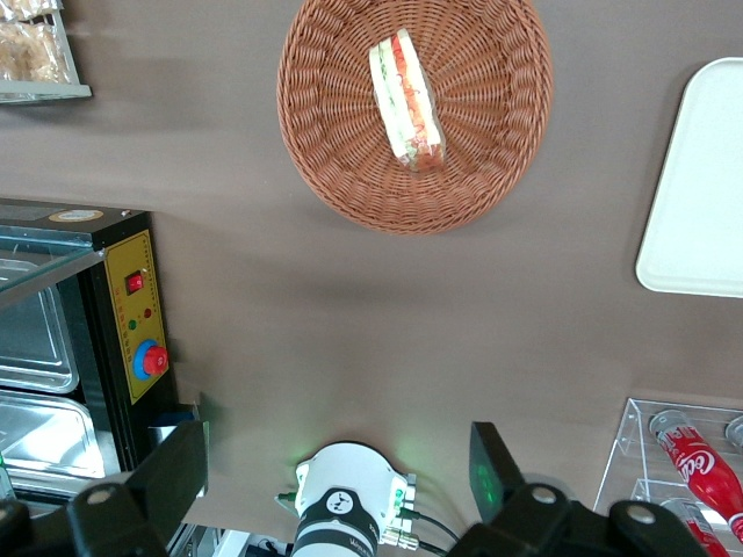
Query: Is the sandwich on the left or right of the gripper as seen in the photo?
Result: right
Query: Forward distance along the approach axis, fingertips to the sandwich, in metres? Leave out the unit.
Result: 0.314
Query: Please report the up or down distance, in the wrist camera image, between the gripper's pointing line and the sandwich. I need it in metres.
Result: 0.183 up
